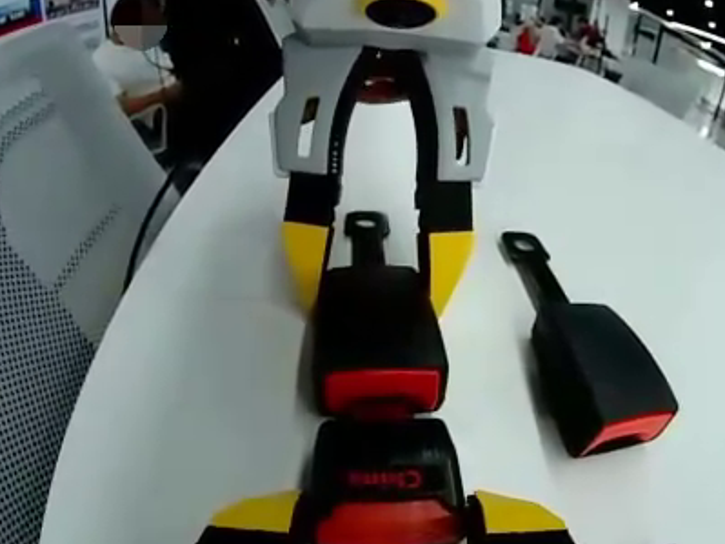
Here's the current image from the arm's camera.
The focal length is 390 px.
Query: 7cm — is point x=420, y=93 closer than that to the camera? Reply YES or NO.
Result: NO.
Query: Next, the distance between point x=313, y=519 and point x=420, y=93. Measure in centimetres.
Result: Approximately 17.5cm.
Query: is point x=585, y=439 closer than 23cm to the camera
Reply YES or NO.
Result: YES.
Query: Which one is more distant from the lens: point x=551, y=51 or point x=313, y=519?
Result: Point x=551, y=51.
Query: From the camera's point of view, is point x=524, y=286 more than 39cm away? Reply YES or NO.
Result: NO.
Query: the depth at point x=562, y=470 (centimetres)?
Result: Approximately 13.0cm.
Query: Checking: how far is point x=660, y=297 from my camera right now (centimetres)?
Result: Approximately 21.3cm.
